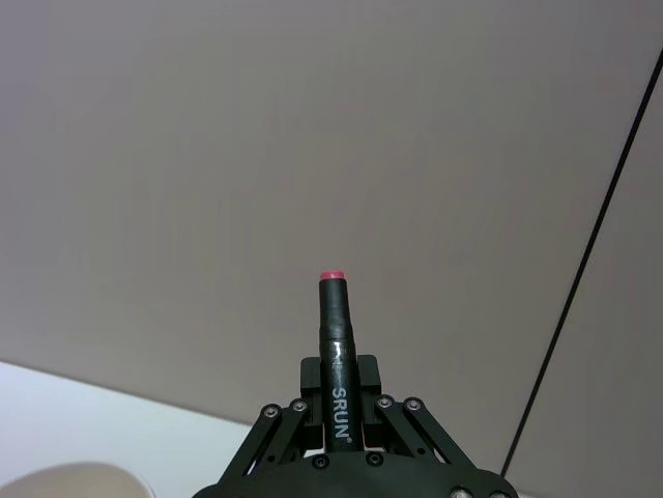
Which of pixel <507, 80> and pixel <542, 369> is the camera farther from? Pixel <542, 369>.
Which of the red-tipped pen located at <334, 322> and pixel <167, 170> is the camera farther from? Pixel <167, 170>.
Give me the depth of pixel <284, 97>. 0.289 m.
Depth of pixel <544, 322> from the viewer? 0.309 m.
